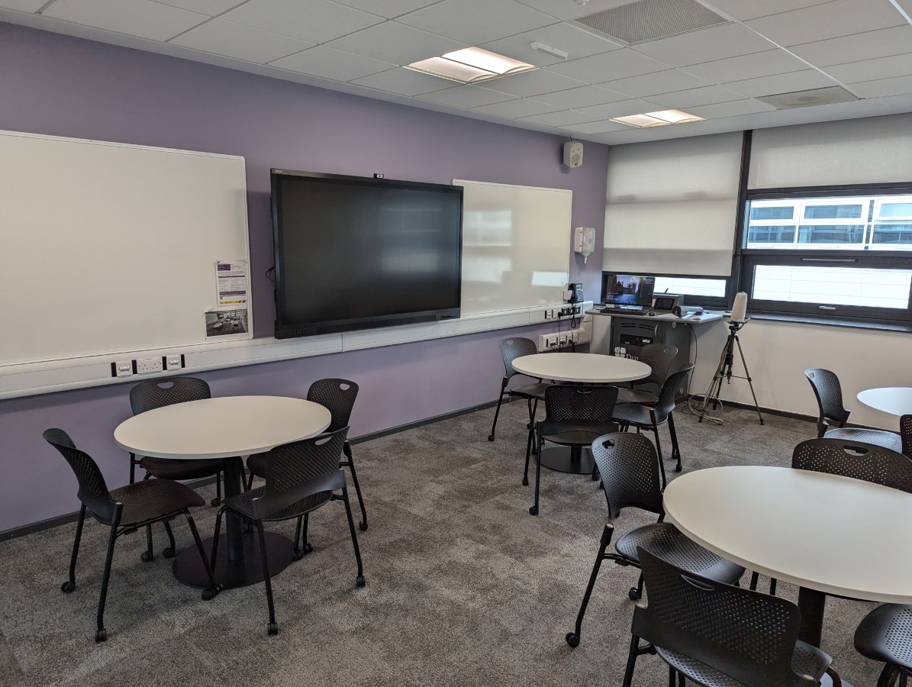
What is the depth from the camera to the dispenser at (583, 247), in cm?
691.8
